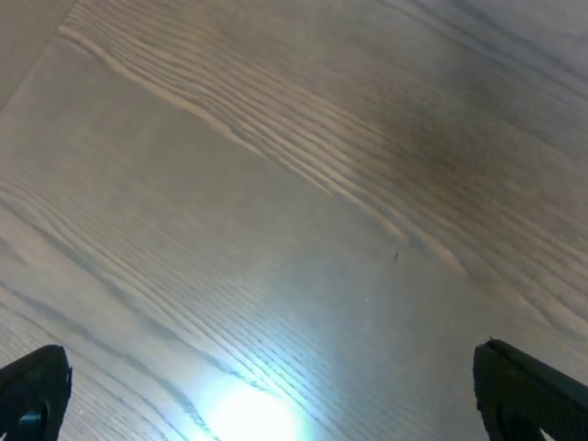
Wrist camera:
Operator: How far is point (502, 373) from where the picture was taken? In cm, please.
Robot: ~8.4 cm
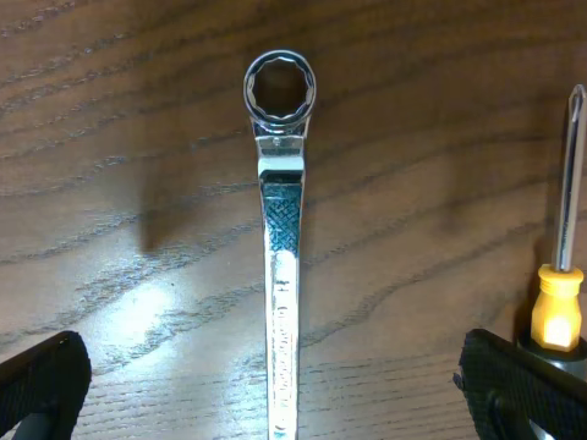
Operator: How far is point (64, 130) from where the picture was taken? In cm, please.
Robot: ~10.4 cm
